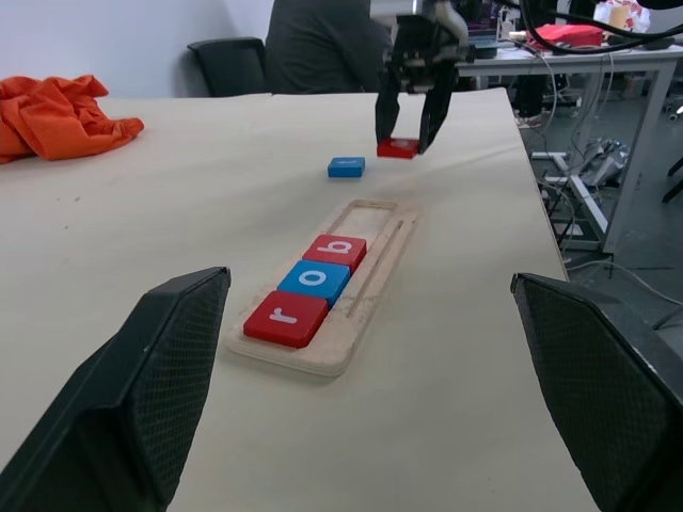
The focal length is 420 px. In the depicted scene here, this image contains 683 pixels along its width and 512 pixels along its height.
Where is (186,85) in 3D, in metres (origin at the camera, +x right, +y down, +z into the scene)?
(-0.376, -0.427, 1.013)

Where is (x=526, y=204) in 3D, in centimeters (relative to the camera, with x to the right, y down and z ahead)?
(13.3, -4.0, 29.5)

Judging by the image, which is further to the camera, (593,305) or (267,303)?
(267,303)

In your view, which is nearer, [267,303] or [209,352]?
[209,352]

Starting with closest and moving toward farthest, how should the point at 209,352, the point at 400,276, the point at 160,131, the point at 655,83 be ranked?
the point at 209,352 < the point at 400,276 < the point at 160,131 < the point at 655,83

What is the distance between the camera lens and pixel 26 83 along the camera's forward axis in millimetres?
469

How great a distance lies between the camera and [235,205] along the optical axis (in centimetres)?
32.5

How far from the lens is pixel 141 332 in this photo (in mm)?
66

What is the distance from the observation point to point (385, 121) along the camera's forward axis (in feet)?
1.194

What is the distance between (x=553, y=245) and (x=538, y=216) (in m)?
0.041

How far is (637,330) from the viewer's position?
6.7 cm

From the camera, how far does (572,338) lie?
0.077 m

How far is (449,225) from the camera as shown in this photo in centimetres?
27.5

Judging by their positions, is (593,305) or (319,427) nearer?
(593,305)

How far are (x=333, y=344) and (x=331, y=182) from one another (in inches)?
8.01

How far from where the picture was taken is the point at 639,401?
0.060 m

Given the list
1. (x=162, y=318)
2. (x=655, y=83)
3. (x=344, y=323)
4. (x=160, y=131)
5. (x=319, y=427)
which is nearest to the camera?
(x=162, y=318)

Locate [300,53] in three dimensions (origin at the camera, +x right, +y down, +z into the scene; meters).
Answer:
(-0.103, -0.539, 1.082)

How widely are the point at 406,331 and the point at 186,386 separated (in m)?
0.127

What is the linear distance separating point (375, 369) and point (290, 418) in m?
0.039

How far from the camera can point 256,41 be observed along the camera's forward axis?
120.9 cm

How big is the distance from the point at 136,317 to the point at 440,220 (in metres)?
0.239
